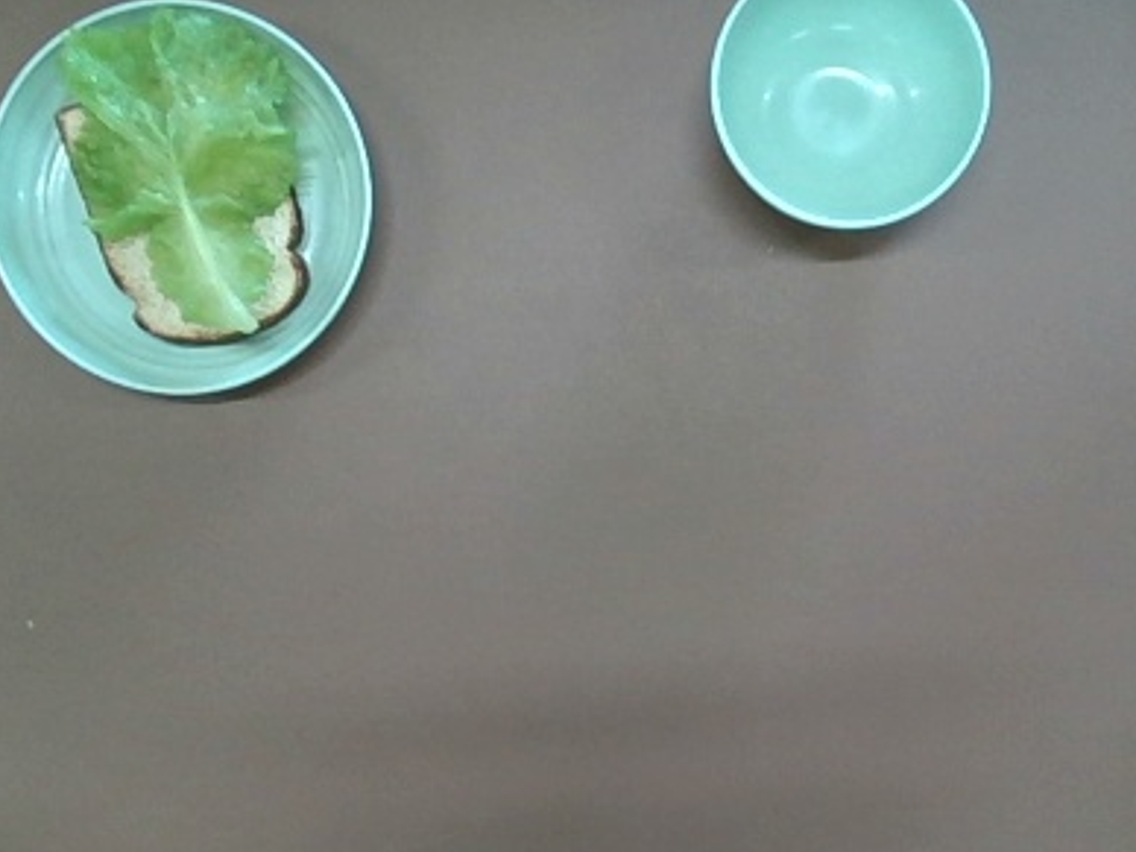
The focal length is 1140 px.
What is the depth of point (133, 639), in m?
0.62
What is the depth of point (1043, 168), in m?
0.60
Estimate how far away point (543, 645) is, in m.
0.61
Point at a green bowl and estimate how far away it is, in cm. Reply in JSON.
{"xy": [853, 74], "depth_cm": 58.1}
